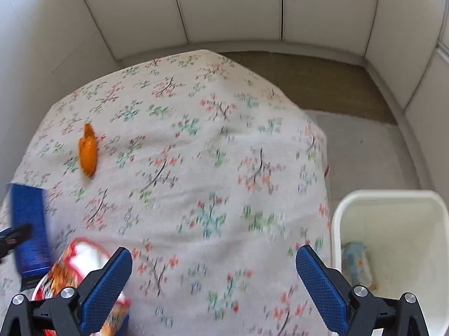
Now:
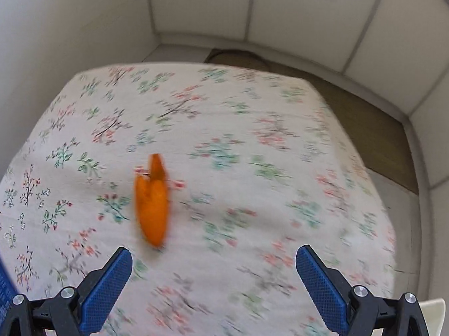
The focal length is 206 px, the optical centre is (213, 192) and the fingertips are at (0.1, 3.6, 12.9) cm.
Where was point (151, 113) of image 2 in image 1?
[92, 107]
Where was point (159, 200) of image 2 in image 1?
[89, 146]
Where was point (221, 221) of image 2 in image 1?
[126, 149]
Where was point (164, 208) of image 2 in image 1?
[93, 151]
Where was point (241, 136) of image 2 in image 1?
[143, 98]
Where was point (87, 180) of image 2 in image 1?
[58, 155]
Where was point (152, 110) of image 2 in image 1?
[92, 106]
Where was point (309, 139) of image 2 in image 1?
[196, 83]
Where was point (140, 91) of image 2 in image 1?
[87, 98]
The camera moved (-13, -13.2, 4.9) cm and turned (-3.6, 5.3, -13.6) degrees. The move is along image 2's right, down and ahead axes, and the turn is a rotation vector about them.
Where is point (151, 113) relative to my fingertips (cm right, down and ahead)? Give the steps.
In image 1: (92, 107)
Lens distortion: too large to triangulate
Depth by eye ≈ 22.9 cm
Right of the camera ≈ -7.6 cm
Down from the camera ≈ -9.8 cm
From the fingertips = (right, down, depth) - fingertips = (-7.6, -9.8, 22.9) - (0.1, 3.6, 12.9) = (-7.7, -13.4, 10.0) cm
Between the fingers? no
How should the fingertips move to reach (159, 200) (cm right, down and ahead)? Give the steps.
In image 1: (89, 146)
Lens distortion: too large to triangulate
Depth by eye ≈ 17.9 cm
Right of the camera ≈ -4.9 cm
Down from the camera ≈ 0.7 cm
From the fingertips = (right, down, depth) - fingertips = (-4.9, 0.7, 17.9) - (0.1, 3.6, 12.9) = (-5.0, -2.9, 5.0) cm
Between the fingers? no
